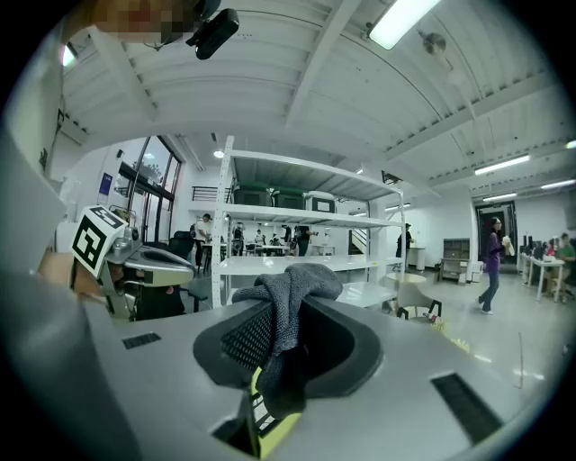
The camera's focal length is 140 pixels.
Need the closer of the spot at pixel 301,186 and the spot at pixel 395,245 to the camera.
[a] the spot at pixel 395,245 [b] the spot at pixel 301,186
[b]
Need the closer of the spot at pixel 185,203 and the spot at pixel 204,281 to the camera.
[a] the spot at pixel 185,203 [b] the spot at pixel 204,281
[b]
